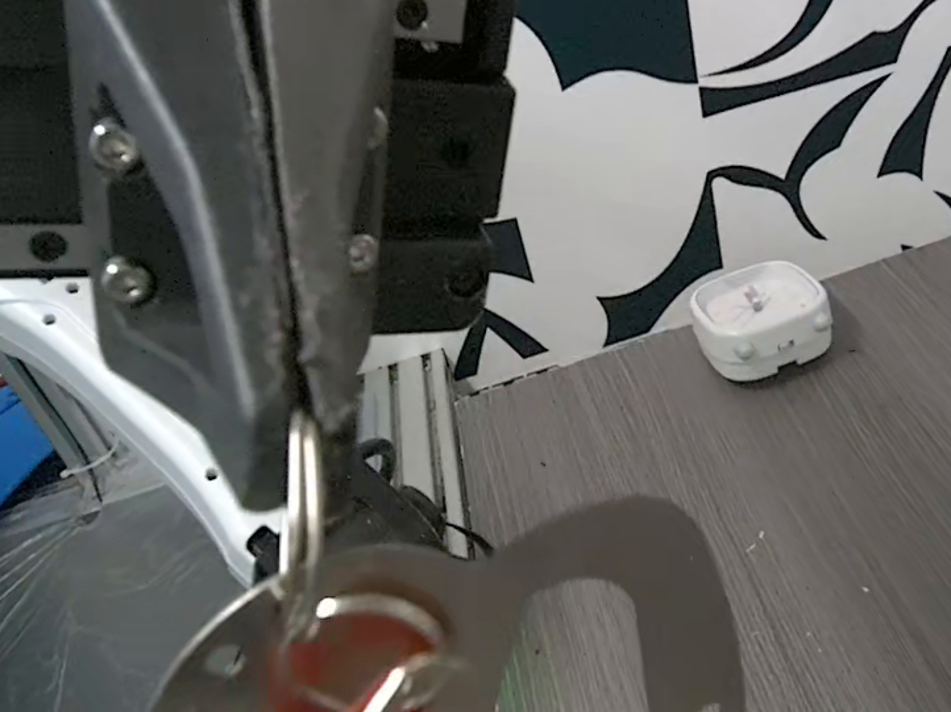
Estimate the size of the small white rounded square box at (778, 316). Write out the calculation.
Physical size: about 9.5 cm
Opposite edges: (697, 338), (829, 303)
Apparent size = sqrt((829 - 697)^2 + (338 - 303)^2) = 137 px
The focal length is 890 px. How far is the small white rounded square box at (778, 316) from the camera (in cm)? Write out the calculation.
Distance = focal length * physical size / apparent size = 890 * 9.5 / 137 = 61.7 cm
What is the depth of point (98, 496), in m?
0.71
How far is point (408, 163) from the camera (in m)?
0.17
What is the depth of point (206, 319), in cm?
10.0
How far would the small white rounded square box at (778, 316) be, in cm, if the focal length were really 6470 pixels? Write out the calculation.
Distance = focal length * physical size / apparent size = 6470 * 9.5 / 137 = 448.6 cm
